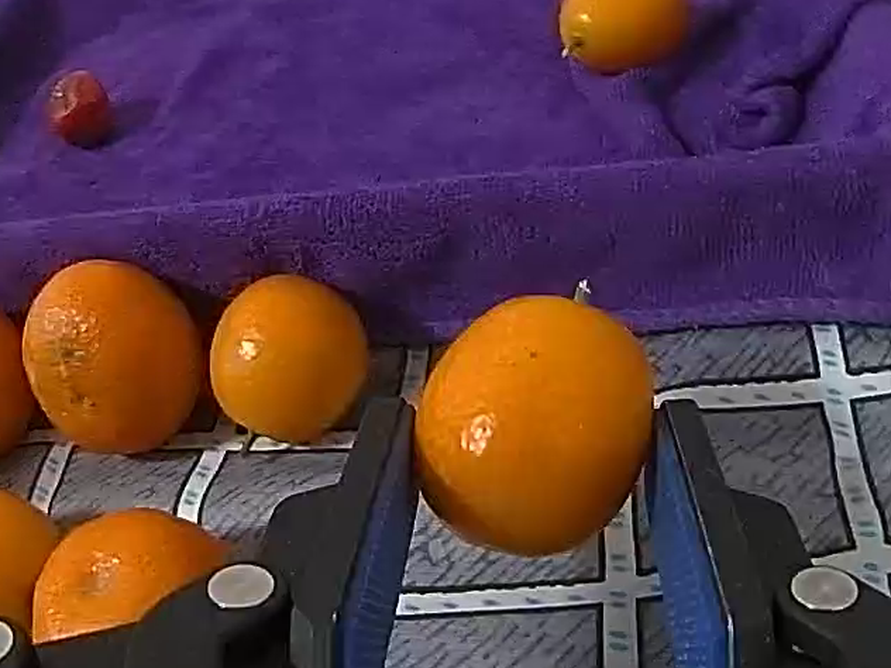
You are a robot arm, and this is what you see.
The round orange fruit @ (535, 412) is roughly 0.03 metres across.
Between the small red fruit @ (74, 106) and the small orange @ (112, 564), the distance is 0.18 metres.
The vector from the purple towel @ (332, 68) to the round orange fruit @ (535, 412) has a length of 0.19 metres.
